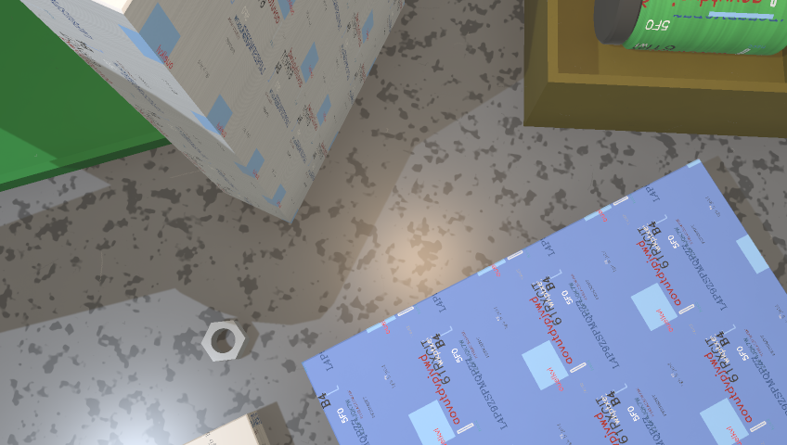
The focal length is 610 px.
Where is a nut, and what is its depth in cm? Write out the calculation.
Position in the image: (213, 335)
Edges: (201, 343), (248, 338)
Span in the image = sqrt((248 - 201)^2 + (343 - 338)^2) = 47 px
Real span: about 3.1 cm
Depth = focal length * real span / span in the image = 610 * 3.1 / 47 = 40.2 cm
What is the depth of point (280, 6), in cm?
26.4
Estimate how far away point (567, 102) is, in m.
0.409
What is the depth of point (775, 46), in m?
0.418
